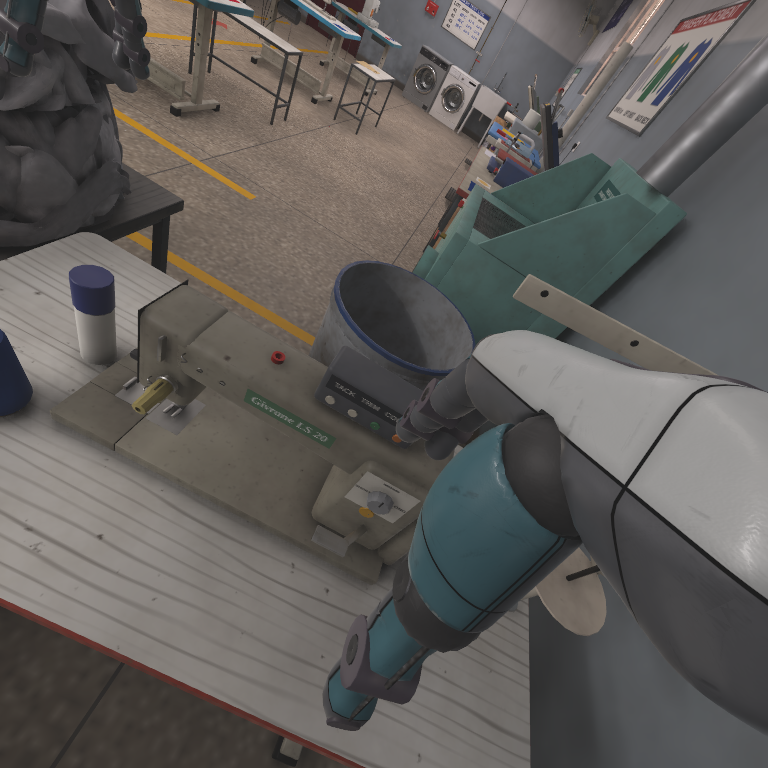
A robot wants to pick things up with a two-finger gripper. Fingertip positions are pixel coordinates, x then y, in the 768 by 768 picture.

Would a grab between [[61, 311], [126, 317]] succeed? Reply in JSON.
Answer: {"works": false, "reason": "slips"}

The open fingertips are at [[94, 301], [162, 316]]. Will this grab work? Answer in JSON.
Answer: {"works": false, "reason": "finger_hits_object"}

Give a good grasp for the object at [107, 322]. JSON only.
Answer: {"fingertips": [[60, 292], [123, 295]]}

